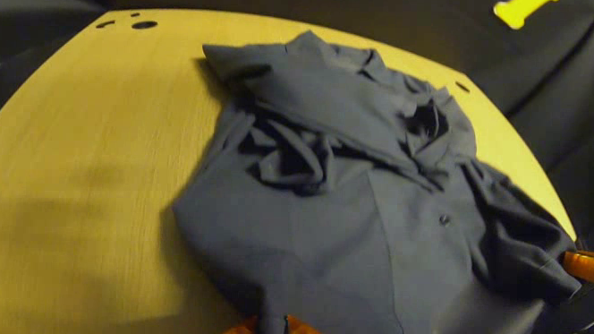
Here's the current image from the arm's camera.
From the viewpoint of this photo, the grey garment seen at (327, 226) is 0.229 meters away.
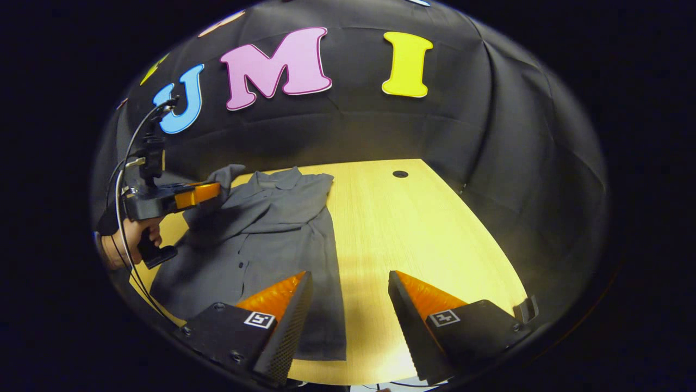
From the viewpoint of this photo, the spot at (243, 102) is 0.404 meters away.
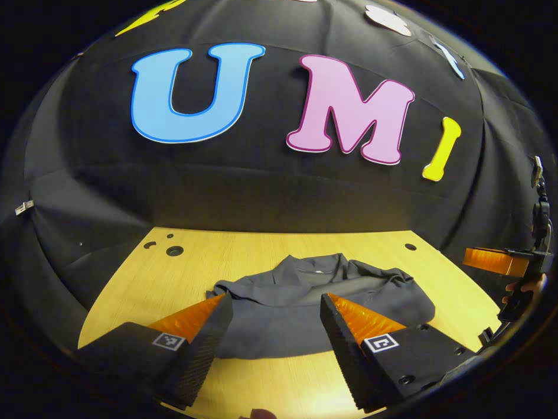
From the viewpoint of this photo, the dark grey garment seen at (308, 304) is 0.335 meters away.
